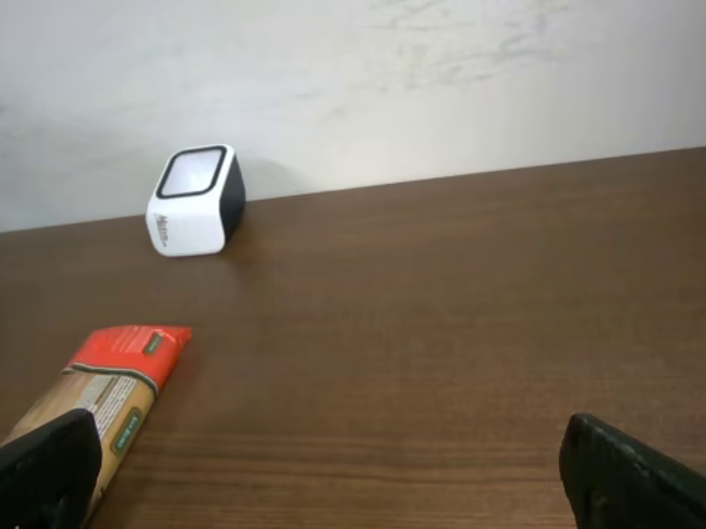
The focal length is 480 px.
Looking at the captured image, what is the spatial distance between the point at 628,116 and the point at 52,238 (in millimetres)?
760

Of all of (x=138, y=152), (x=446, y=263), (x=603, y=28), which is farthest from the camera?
(x=138, y=152)

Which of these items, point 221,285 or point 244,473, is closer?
point 244,473

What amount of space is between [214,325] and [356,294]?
0.13 meters

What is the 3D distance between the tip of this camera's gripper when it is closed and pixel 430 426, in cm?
21.5

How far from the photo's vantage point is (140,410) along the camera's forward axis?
31.4 centimetres

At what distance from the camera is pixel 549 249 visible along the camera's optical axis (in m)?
0.44

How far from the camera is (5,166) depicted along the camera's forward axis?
0.65 m

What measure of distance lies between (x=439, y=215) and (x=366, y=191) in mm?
121

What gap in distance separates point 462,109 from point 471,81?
32mm

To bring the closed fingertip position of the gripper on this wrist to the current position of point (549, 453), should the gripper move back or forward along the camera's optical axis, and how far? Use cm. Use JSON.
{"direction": "forward", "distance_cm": 17.2}

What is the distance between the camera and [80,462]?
86 mm

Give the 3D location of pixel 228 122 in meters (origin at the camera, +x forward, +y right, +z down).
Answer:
(0.594, -0.157, -0.179)

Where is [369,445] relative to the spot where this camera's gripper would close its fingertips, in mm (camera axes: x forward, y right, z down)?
(193, 15, 75)

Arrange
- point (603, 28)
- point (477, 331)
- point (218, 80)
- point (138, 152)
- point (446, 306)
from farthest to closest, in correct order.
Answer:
point (138, 152) > point (218, 80) > point (603, 28) > point (446, 306) > point (477, 331)

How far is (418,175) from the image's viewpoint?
61.2cm

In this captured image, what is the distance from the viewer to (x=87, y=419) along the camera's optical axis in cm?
8.9

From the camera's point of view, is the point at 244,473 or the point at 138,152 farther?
the point at 138,152

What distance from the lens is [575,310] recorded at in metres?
0.36

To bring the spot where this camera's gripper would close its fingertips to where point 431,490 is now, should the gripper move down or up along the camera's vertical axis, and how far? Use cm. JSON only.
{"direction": "down", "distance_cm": 8.7}

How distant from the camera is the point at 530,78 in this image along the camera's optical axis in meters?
0.54

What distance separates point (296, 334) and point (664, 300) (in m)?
0.28

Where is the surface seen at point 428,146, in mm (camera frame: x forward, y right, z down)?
(591, 93, -146)

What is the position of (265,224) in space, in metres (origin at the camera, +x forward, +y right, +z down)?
(0.578, -0.107, -0.049)

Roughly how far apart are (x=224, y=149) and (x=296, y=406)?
1.167 feet

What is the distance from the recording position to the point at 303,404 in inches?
12.70

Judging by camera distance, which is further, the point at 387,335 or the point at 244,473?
the point at 387,335
